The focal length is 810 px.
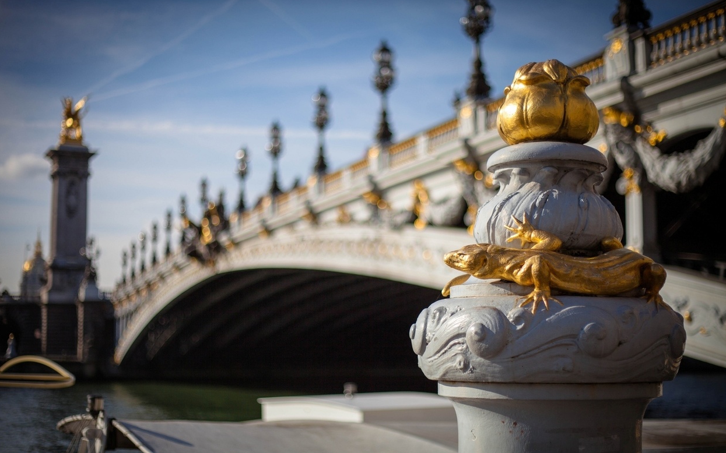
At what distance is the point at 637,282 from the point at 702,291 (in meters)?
9.63

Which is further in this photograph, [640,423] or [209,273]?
[209,273]

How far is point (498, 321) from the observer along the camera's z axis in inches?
119

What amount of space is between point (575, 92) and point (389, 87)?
19.2 meters

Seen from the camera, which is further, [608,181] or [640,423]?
[608,181]

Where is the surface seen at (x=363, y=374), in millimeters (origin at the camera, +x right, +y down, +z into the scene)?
(30, 7826, 43057)

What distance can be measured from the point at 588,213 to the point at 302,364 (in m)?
41.2

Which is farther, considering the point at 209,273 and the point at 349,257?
the point at 209,273

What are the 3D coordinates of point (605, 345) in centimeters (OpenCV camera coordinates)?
(88, 43, 296)

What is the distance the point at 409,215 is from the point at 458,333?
16.9m

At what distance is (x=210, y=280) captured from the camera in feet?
117

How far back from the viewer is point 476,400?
316cm

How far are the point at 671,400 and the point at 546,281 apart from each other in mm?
26863

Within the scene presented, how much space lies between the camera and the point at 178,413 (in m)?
26.4

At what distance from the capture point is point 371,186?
21.3m

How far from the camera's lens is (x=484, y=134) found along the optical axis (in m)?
16.3

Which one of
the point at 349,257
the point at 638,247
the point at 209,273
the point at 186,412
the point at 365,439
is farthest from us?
the point at 209,273

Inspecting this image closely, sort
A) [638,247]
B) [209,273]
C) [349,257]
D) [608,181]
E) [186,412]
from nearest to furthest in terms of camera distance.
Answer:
[638,247] → [608,181] → [349,257] → [186,412] → [209,273]

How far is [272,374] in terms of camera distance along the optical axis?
43.2 m

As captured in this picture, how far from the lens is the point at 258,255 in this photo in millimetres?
29550

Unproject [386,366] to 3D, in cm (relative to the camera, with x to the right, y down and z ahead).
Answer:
(127, 748, 4337)

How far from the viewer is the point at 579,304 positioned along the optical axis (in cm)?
307

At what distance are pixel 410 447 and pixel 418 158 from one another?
38.0 feet
